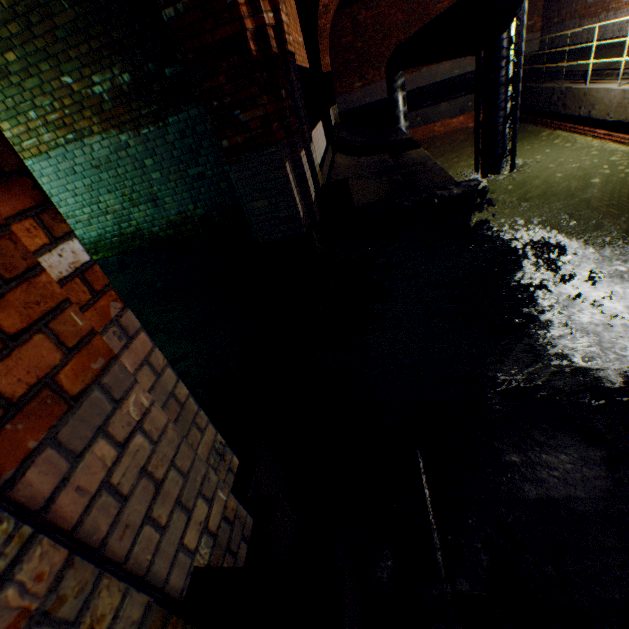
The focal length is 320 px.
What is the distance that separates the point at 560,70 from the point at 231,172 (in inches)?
560

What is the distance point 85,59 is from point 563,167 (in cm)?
1273

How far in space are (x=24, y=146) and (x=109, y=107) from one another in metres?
1.55

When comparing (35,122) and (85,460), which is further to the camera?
(35,122)

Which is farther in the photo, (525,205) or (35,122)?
(525,205)

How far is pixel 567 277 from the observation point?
9.85 meters

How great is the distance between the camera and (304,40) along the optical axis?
728cm

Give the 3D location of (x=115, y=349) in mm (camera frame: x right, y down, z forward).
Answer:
(-658, 116, 1055)

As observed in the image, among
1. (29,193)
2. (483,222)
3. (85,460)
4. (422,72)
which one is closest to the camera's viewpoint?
(85,460)

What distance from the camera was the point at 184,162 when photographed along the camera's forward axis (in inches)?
179

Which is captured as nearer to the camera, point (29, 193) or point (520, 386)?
point (29, 193)

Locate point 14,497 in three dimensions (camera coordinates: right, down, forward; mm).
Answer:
(-572, 349, 608)

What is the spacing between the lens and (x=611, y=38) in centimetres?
1038

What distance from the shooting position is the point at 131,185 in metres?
4.79

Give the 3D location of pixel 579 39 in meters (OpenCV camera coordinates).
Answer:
(9.81, -10.18, 11.89)

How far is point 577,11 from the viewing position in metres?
11.8

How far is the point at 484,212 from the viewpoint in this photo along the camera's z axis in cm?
402

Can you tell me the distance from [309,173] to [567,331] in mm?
8365

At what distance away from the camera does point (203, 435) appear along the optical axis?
143 centimetres

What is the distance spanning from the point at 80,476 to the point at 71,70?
17.3ft

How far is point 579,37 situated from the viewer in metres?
11.9

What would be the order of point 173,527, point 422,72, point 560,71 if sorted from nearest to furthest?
point 173,527
point 560,71
point 422,72

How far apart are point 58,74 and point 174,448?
5282 mm
